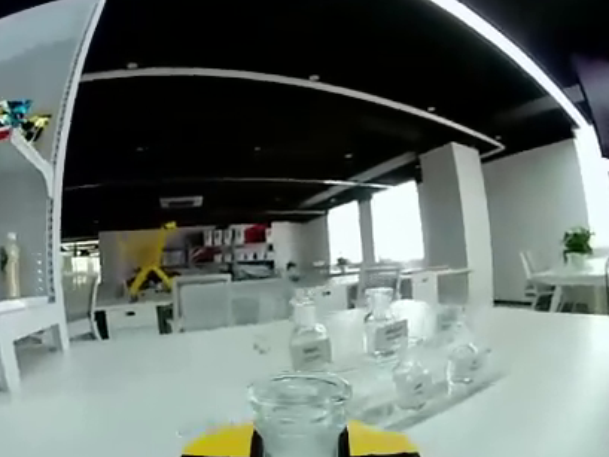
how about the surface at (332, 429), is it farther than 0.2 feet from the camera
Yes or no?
yes
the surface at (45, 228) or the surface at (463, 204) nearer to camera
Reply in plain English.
Out of the surface at (45, 228) and the surface at (463, 204), closest to the camera is the surface at (45, 228).
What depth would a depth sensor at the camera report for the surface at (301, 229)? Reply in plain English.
From the lens, the surface at (301, 229) is about 18.6 feet away.
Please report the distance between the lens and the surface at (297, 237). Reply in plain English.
Measured from the camera, the surface at (297, 237) is 18.3 feet away.
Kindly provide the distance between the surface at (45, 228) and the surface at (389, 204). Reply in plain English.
From the surface at (45, 228) to the surface at (389, 204) it is 18.0 feet.
